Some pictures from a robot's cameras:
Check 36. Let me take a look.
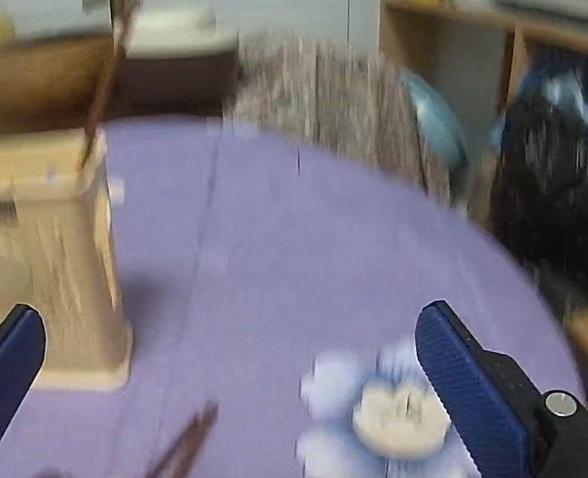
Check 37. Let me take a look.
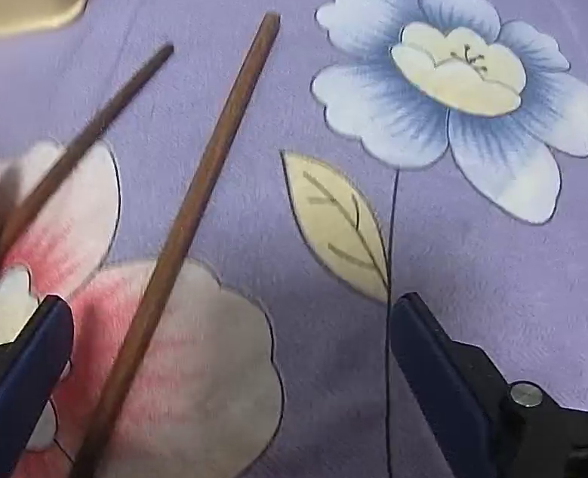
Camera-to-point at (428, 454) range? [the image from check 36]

About 10.1 in.

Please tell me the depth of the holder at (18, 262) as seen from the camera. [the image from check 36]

About 8.8 in.

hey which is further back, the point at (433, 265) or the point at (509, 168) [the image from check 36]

The point at (509, 168).

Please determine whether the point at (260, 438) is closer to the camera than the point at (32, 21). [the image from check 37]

Yes.

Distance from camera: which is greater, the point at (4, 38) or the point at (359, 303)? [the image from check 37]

The point at (4, 38).

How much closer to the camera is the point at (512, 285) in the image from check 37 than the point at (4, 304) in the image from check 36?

3.9 in.

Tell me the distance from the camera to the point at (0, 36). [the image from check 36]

About 38.7 in.

